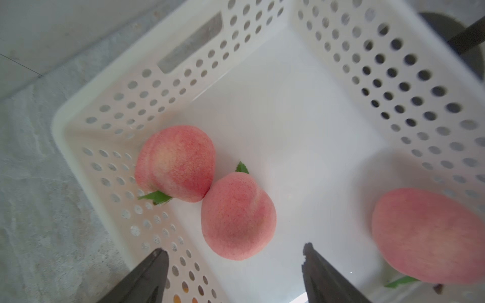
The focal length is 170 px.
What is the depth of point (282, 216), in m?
0.179
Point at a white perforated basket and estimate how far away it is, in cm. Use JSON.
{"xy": [331, 93], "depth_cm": 18.3}
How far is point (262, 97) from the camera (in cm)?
18.8
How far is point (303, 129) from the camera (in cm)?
18.3
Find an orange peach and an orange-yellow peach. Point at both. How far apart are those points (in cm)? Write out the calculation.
Orange peach: pixel (238, 206), depth ≈ 12.6 cm
Orange-yellow peach: pixel (175, 163), depth ≈ 12.8 cm
Gap across the image ≈ 5.6 cm
Depth gap = 12.8 - 12.6 = 0.2 cm
Distance = √(gap across the image² + depth gap²) = √(5.6² + 0.2²) = 5.6 cm
